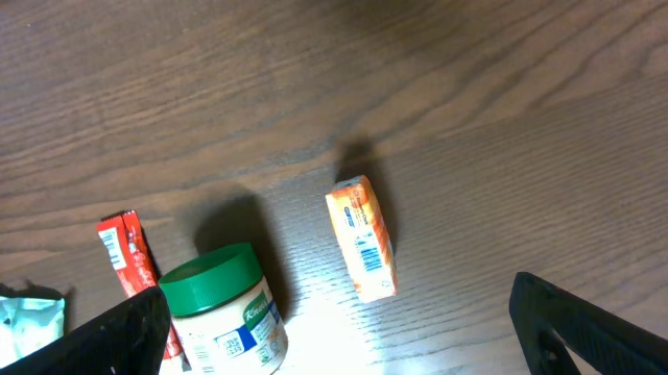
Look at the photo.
* **end effector tip to the orange box @ (358,223) distance:** 11.3 cm
* **horizontal and vertical fingertip correction for the jar:** Left: 6.5 cm / down: 9.0 cm
* **remaining end effector advance to the jar:** 8.4 cm
